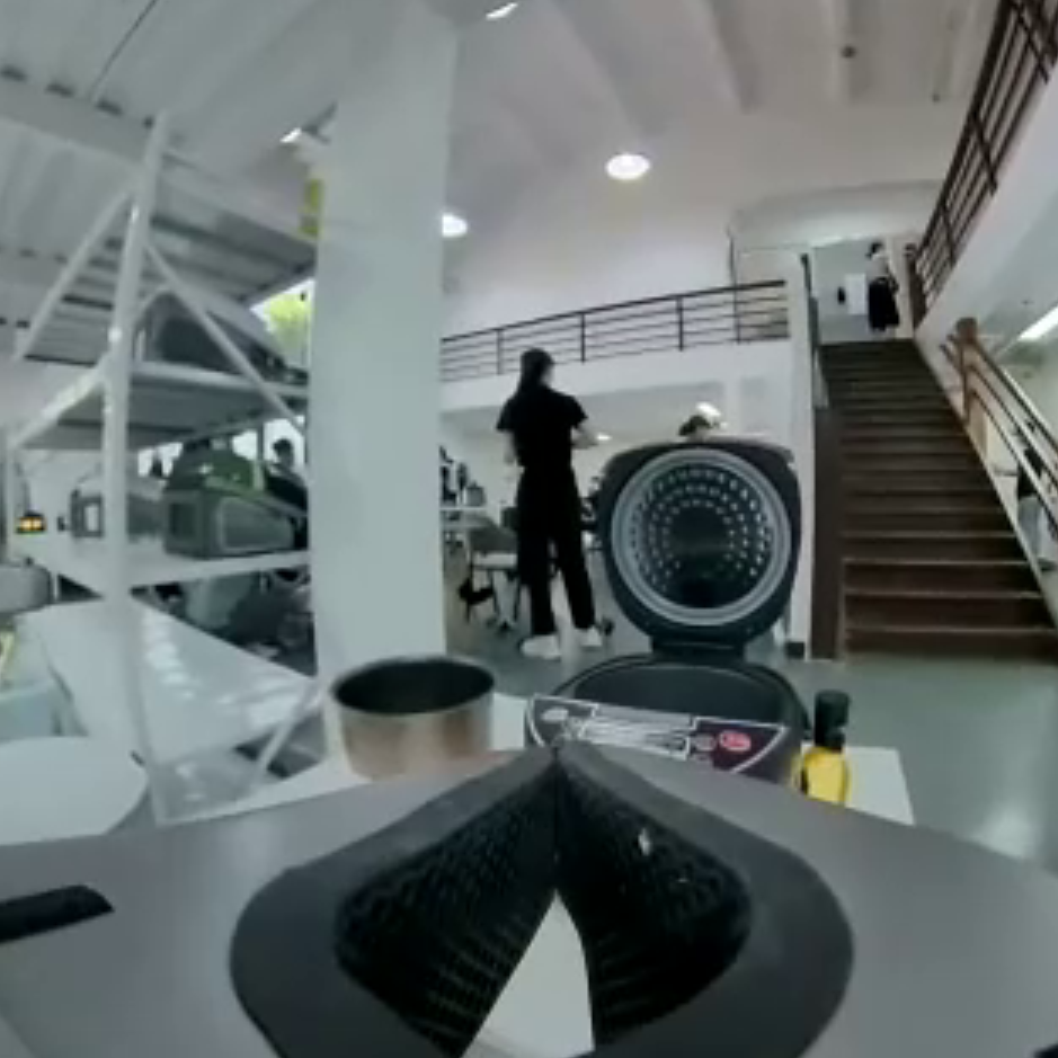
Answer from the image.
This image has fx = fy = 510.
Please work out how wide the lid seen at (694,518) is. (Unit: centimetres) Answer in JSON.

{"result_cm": 25.3}

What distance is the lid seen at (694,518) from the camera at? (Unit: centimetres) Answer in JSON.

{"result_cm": 64.1}

